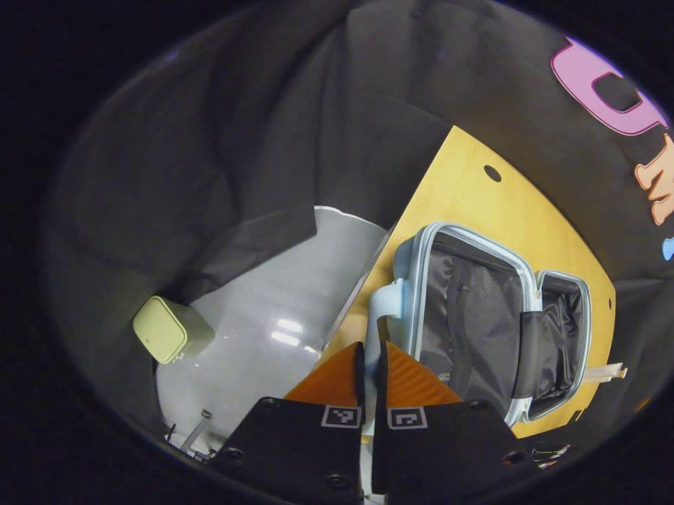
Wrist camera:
1. At what distance from the camera does the surface at [340, 307] appear?
Roughly 87.4 centimeters
2. Find the depth of the surface at [443, 198].
Roughly 33.5 centimeters
3. Could you estimate how far the surface at [463, 253] is from the camera?
Roughly 24.1 centimeters
4. What depth would a depth sensor at the camera report for the surface at [482, 156]?
Roughly 42.3 centimeters
5. Is the gap between the camera and the surface at [465, 186] smaller than 20 centimeters?
No
6. The surface at [428, 247] is how far from the camera?
Roughly 20.0 centimeters
7. Tell me if the surface at [458, 124] is nearer to the camera than 20 centimeters.
No
